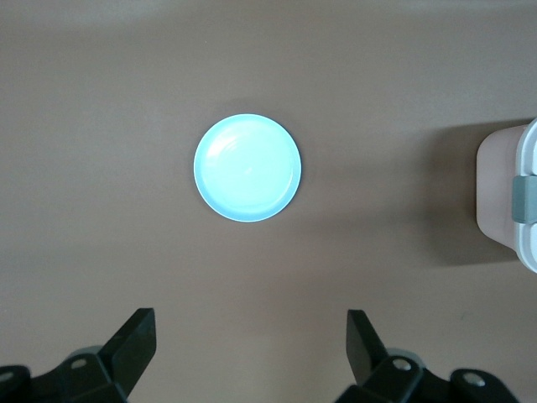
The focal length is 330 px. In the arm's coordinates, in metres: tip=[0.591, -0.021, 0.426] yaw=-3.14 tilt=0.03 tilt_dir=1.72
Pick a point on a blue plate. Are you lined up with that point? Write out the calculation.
Blue plate: at (247, 159)
Where the gripper would land: (264, 212)
Error right in the picture ≈ -0.029 m
Error up in the picture ≈ 0.093 m
Picture right, in the arm's axes = (cos(yaw), sin(yaw)) = (cos(-3.14), sin(-3.14)) = (-1.000, -0.002)
Picture up, in the arm's axes = (-sin(yaw), cos(yaw)) = (0.002, -1.000)
Move = error right × picture right + error up × picture up = -0.029 × (-1.000, -0.002) + 0.093 × (0.002, -1.000) = (0.029, -0.093) m
New position = tip + move = (0.591, -0.021) + (0.029, -0.093) = (0.620, -0.114) m
Length of the move = √(0.029² + (-0.093)²) = 0.097 m
Lined up (within 0.02 m)? 0.097 ≥ 0.02, so no
